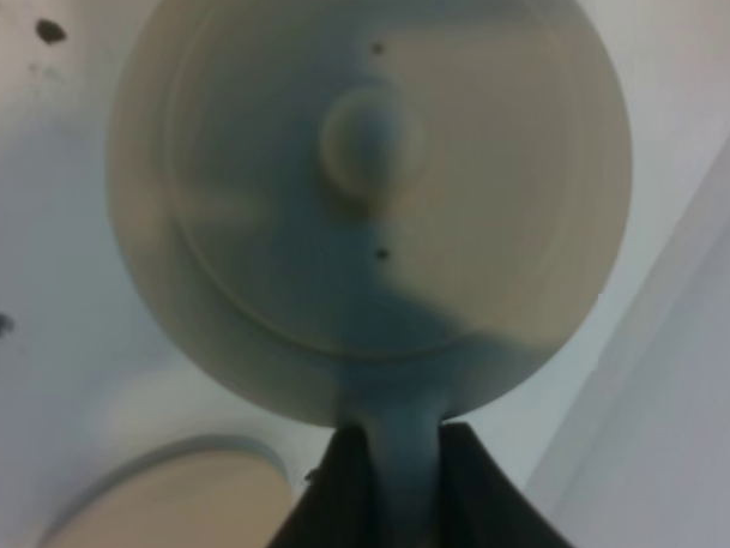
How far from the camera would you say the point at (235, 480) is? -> 29.6 centimetres
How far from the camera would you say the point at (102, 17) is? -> 18.0 centimetres
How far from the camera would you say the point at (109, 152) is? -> 19.8 centimetres
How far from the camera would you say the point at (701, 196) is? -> 42.1 centimetres
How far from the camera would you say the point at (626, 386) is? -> 44.9 centimetres
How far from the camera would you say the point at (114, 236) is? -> 21.2 centimetres
